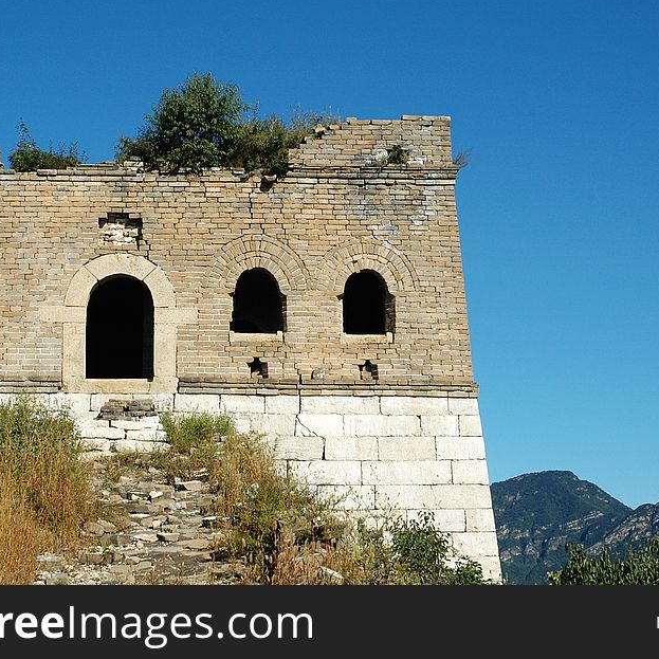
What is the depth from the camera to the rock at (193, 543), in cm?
1132.8
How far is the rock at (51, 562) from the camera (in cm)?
1033.2
